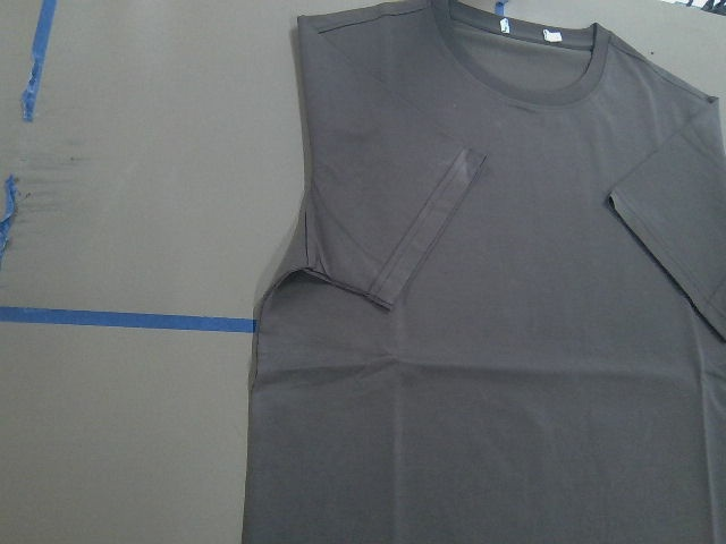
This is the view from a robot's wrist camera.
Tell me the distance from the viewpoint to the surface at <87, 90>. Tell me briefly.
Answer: 0.406 m or so.
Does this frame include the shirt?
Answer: yes
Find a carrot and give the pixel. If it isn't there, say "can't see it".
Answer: can't see it
